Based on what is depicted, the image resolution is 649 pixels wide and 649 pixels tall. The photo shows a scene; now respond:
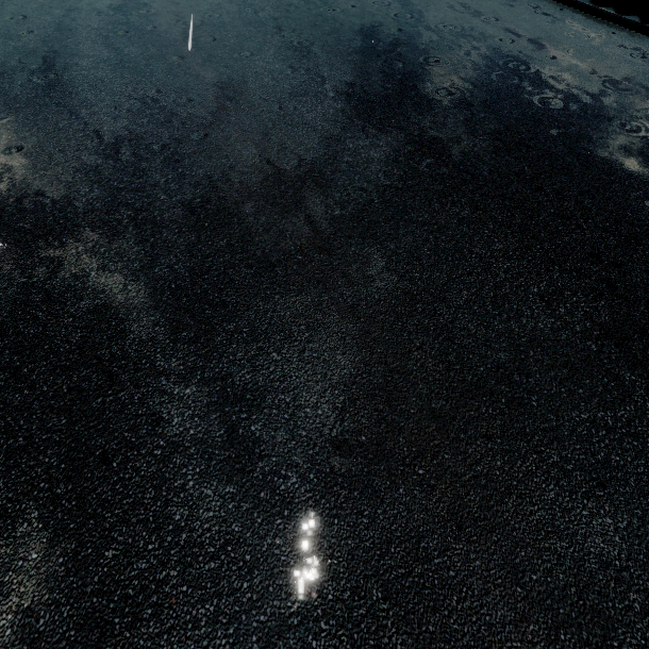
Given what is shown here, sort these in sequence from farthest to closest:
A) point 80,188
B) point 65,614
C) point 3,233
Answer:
point 80,188 > point 3,233 > point 65,614

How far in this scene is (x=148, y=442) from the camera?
1.32 metres

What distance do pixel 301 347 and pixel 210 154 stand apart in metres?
1.76

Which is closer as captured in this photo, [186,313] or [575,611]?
[575,611]

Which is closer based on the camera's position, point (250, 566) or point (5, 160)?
point (250, 566)

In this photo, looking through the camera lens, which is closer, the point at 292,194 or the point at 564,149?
the point at 292,194

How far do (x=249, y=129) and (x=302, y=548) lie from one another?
281 centimetres

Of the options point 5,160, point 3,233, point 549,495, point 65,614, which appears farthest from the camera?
point 5,160

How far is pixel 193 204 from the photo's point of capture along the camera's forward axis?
7.02 ft

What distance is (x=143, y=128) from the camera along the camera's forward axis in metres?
2.64

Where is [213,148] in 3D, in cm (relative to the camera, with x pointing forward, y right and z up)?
(251, -83, 131)

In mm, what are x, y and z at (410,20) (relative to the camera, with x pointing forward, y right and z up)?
(4278, 1064, 3793)

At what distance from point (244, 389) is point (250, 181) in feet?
4.97

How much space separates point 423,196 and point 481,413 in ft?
4.84

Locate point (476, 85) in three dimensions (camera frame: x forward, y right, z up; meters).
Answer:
(3.26, 1.43, 2.27)

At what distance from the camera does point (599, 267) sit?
6.41 ft

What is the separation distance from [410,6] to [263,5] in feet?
6.43

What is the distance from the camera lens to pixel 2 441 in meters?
1.30

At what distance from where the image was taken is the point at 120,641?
1001mm

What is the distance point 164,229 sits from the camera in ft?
6.58

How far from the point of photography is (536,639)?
1047 mm

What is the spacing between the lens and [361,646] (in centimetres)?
102

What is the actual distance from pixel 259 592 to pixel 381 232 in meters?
1.80
